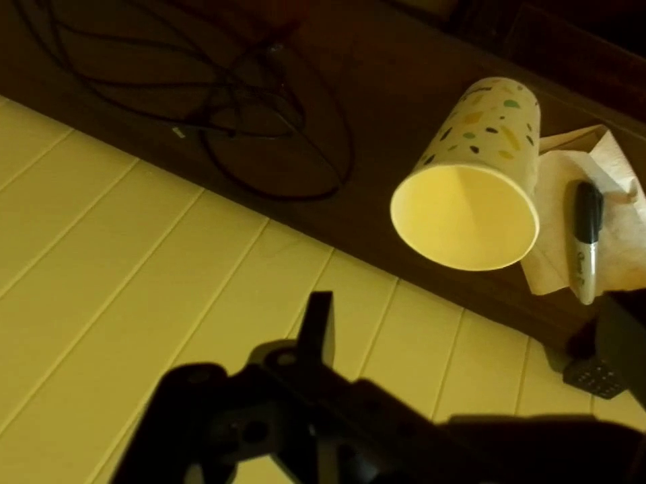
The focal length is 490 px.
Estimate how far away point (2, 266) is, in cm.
46.0
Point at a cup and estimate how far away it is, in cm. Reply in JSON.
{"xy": [462, 209], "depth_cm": 32.3}
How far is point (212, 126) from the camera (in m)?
0.458
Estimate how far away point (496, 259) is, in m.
0.311
